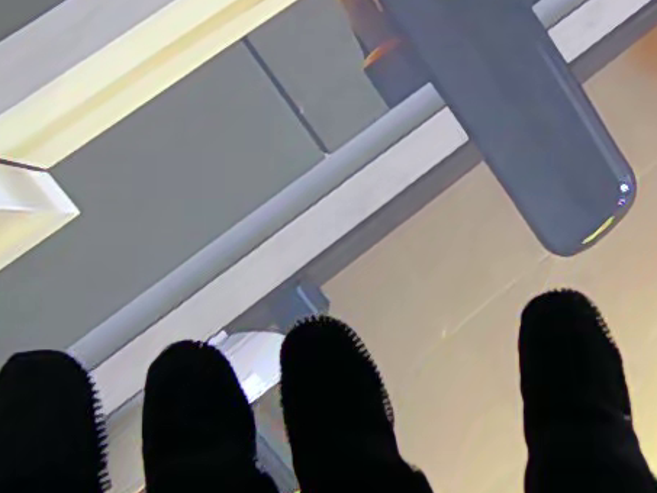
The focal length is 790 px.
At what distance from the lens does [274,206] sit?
1.600 ft

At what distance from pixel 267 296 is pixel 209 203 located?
66 mm

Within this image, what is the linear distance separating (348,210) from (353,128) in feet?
0.168

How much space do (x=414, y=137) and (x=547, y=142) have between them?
9.3 cm

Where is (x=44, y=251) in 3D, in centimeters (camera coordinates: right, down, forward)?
(-15.8, 0.3, 46.5)

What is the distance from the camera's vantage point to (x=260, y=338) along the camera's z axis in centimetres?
48.8

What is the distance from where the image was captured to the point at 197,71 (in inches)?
18.79

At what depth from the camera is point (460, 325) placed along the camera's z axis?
512mm

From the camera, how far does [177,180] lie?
0.477 m

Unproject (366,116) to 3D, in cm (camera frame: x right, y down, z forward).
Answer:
(2.5, -8.1, 49.6)

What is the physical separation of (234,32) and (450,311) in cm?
21.8

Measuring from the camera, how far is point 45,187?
0.464 m

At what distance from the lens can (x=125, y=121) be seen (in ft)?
1.544

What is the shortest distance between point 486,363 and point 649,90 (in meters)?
0.221

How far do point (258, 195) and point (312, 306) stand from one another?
7.6 centimetres

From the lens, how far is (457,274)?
1.674 feet

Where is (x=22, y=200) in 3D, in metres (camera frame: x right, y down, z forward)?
(-0.169, -0.025, 0.462)

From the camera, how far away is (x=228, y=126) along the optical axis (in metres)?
0.481
